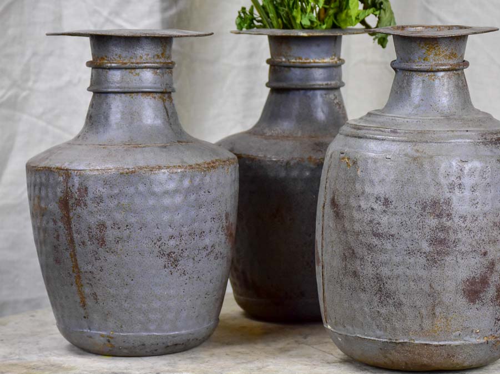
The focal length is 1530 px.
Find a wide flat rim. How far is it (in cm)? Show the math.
Position in the image: (134, 32)
Edge pixels: (45, 33), (212, 33)
Span in the image = 212 − 45 = 167 px
Real span ≈ 22.6 cm
Distance = focal length × real span / span in the image = 1530 × 22.6 / 167 = 207.1 cm
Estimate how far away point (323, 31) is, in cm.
225.6
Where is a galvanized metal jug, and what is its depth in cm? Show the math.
Position in the image: (427, 218)
Edge pixels: (421, 368), (433, 28)
Span in the image = √((433 − 421)² + (368 − 28)²) = 340 px
Real span ≈ 43.8 cm
Distance = focal length × real span / span in the image = 1530 × 43.8 / 340 = 197.1 cm
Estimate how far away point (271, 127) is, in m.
2.297
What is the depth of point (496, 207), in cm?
195.3
